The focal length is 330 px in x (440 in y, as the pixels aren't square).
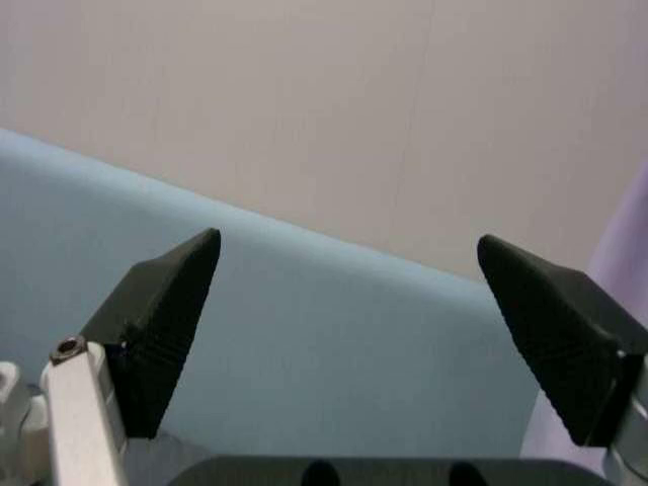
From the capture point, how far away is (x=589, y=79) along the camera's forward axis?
2.212 ft

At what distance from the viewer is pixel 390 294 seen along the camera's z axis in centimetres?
67.3

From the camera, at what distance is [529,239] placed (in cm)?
69.7
